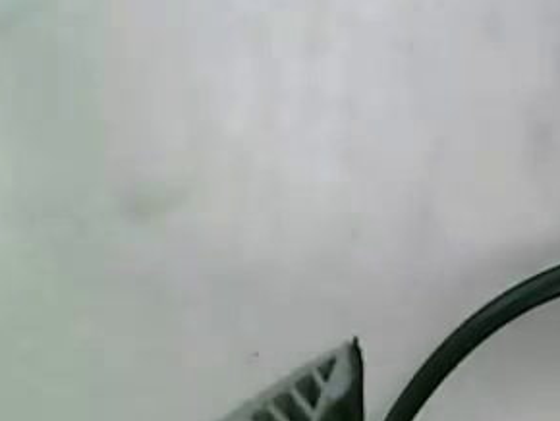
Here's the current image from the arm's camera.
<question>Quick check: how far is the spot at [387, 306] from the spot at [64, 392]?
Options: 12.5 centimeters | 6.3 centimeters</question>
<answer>6.3 centimeters</answer>
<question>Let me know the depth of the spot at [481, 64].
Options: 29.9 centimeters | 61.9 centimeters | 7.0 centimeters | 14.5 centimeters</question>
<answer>14.5 centimeters</answer>
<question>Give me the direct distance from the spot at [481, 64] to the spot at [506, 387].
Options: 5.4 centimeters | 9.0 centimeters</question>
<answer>5.4 centimeters</answer>
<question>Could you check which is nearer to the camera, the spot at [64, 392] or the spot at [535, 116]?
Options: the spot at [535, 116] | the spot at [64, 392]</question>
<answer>the spot at [535, 116]</answer>
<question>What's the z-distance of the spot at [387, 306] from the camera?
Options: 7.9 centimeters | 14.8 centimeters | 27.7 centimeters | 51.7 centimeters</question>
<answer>14.8 centimeters</answer>
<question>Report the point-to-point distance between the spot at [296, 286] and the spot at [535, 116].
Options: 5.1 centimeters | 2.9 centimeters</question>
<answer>5.1 centimeters</answer>
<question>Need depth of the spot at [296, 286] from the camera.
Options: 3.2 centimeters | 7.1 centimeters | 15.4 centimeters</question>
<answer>15.4 centimeters</answer>
